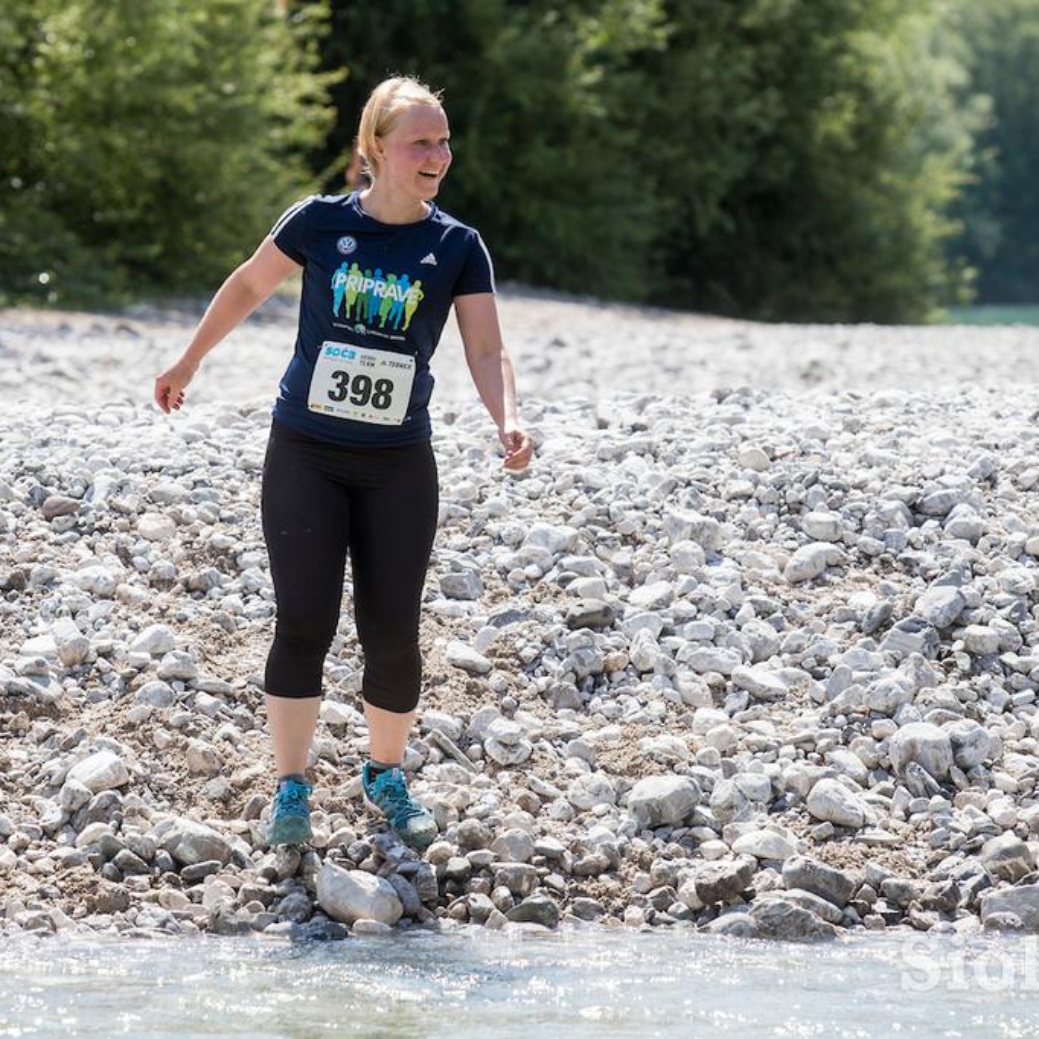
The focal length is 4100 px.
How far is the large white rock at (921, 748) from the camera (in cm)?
1154.7
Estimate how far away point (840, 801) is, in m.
10.992
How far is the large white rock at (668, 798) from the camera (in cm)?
1100.0
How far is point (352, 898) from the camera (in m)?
10.039
